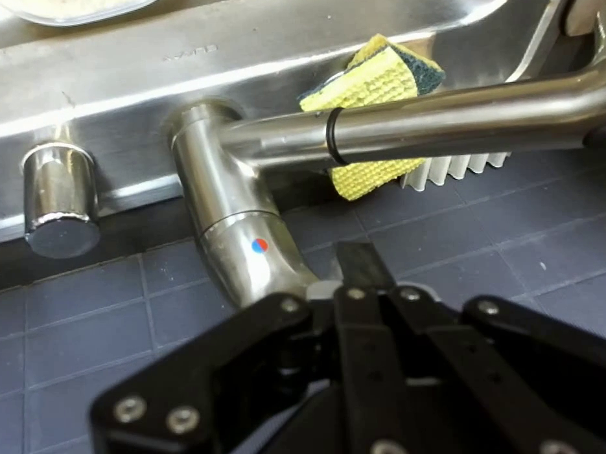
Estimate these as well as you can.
- Figure out whether the yellow sponge at (376, 83) or pixel (77, 307) is nearer the camera.
- The yellow sponge at (376, 83)
- Say the depth of the faucet handle at (260, 245).
- ~25.1 cm
- Depth-wise, pixel (296, 142) or pixel (545, 21): which comes first?
- Pixel (296, 142)
- Depth of pixel (145, 300) from the viewer?
- ~39.0 cm
- Judging from the image, how far is pixel (495, 364) from the faucet handle at (260, 245)?
- ~16.8 cm
- Say the depth of pixel (495, 364).
- ~9.5 cm
